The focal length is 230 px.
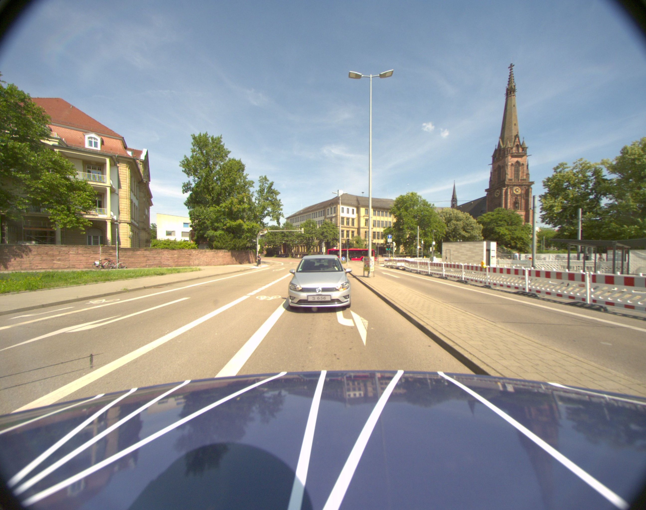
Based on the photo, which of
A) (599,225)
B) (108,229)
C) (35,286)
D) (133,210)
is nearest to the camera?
(35,286)

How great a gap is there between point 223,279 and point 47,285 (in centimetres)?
831

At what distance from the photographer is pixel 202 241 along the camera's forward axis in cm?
6376

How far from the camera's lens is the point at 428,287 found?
37.4ft

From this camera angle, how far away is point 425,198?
68.4 meters

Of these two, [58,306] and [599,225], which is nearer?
[58,306]

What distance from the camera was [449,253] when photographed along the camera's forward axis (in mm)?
22224

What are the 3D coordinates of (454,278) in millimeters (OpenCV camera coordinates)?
(8277, 1323, 14461)

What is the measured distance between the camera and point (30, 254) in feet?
64.3

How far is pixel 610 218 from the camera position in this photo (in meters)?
37.5

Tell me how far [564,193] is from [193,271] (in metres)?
64.4

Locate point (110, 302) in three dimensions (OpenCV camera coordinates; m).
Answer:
(-8.29, 1.74, 8.78)

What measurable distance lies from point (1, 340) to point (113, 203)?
3682 centimetres

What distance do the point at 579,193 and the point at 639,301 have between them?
190 ft

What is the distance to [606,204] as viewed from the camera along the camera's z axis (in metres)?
40.7

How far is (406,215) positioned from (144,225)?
6314 centimetres

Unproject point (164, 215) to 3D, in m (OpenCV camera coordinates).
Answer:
(-54.82, -14.56, 77.66)

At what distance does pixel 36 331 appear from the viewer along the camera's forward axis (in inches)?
214

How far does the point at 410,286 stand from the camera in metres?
11.6

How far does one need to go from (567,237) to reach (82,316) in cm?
6576

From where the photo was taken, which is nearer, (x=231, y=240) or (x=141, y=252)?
(x=141, y=252)

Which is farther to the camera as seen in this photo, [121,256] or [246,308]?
[121,256]

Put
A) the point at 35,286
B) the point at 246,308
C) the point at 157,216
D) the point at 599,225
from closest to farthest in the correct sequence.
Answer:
the point at 246,308
the point at 35,286
the point at 599,225
the point at 157,216
